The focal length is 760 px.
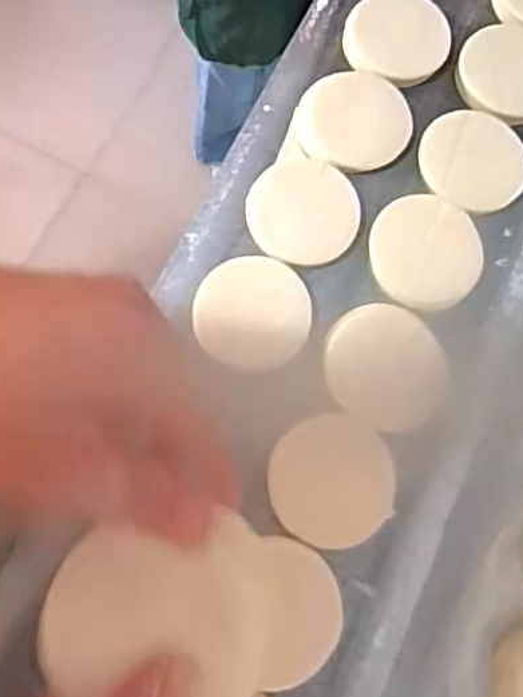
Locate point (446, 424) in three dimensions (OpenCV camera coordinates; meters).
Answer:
(0.133, 0.050, 0.574)

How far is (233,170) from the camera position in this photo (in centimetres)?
61.8

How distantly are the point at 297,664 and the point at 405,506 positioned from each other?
0.403 ft

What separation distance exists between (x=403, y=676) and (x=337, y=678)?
7.0 cm

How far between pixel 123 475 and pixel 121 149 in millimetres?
1316

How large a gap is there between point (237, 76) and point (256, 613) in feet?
2.94

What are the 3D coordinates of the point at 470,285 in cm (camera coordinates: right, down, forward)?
(16.1, -5.1, 59.1)

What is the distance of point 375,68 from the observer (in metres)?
0.61

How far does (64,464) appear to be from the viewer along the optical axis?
0.911ft

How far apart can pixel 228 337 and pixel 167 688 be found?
29.4 centimetres

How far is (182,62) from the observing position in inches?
61.86

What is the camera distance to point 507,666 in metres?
0.58

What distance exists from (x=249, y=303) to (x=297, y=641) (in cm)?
22.7

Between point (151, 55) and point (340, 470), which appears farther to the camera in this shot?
point (151, 55)

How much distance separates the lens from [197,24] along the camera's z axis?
1033 millimetres

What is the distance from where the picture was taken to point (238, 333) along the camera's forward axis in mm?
587

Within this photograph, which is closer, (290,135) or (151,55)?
(290,135)

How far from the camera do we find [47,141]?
4.958 ft

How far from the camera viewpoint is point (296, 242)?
59.2cm

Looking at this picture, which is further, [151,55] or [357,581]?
[151,55]

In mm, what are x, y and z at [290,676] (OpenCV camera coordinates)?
(20, 205, 560)
